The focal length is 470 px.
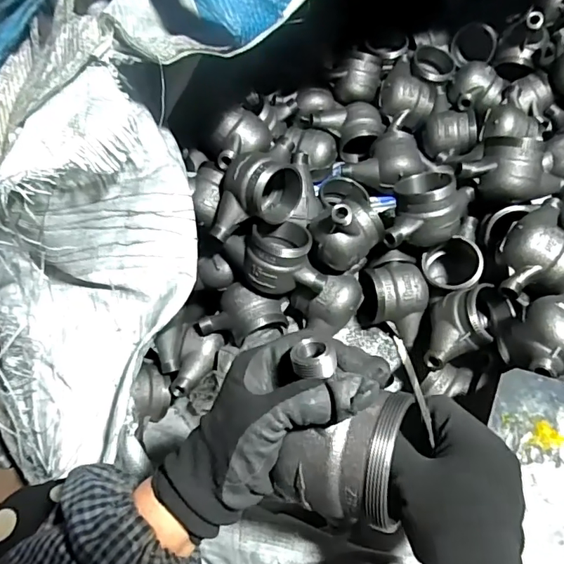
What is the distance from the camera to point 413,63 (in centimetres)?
83.9

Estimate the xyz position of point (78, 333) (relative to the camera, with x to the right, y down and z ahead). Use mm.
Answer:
(-208, 52, 483)

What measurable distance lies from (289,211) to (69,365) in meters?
0.321

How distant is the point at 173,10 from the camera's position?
483mm

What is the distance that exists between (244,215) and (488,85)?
501mm

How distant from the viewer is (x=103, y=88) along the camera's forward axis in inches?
15.83

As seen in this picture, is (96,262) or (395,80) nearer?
(96,262)

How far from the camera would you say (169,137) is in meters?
0.551

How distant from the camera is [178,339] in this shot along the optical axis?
0.659m

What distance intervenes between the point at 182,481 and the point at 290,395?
0.079 metres

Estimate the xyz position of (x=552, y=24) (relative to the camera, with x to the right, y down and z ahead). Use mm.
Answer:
(475, -453, 831)

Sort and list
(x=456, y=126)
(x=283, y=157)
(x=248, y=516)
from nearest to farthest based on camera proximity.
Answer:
(x=248, y=516)
(x=283, y=157)
(x=456, y=126)

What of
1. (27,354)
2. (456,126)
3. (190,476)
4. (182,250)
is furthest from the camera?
(456,126)

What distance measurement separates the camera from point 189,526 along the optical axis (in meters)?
0.267

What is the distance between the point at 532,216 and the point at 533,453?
31.6 cm

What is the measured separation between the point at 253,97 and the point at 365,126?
198 millimetres

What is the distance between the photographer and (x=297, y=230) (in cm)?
63.2

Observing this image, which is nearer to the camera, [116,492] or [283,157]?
[116,492]

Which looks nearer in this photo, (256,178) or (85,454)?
(85,454)

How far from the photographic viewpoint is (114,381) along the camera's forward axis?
47.9cm

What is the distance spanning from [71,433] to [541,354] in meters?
0.481

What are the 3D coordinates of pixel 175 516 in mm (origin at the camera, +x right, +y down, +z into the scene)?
(-59, 130, 263)

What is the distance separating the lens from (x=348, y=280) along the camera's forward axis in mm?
653
